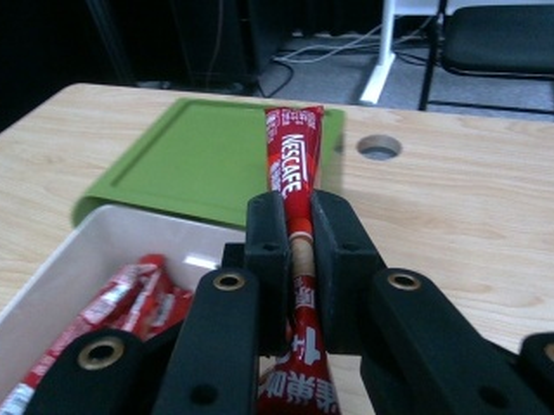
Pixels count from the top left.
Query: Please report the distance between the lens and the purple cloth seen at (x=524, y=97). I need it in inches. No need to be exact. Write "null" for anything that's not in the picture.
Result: null
Query: What's the depth of the spot at (x=487, y=120) in this frame in inches? No need to be exact.
Result: 18 inches
Query: Where in the image do you see a red sachet, and how far from the camera (in inches)? Write "null" for anything that's not in the picture.
Result: (x=293, y=159), 6 inches
